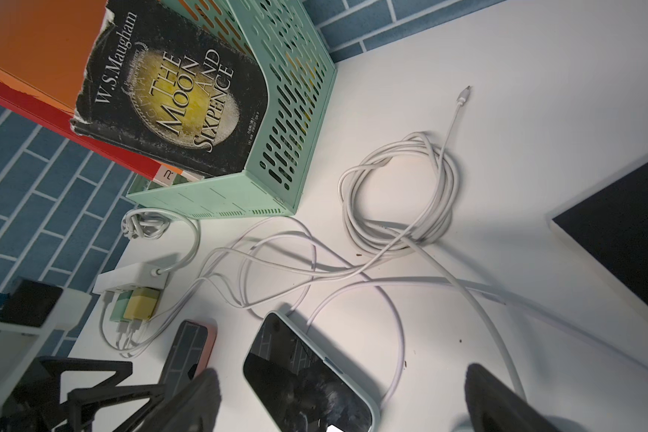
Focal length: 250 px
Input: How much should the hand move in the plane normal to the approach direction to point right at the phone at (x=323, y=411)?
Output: left by 0.5 in / down by 5.1 in
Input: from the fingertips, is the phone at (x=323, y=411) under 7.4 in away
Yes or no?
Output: yes
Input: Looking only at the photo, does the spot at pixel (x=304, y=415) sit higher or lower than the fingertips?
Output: lower
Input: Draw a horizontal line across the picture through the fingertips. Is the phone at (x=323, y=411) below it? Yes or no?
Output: yes
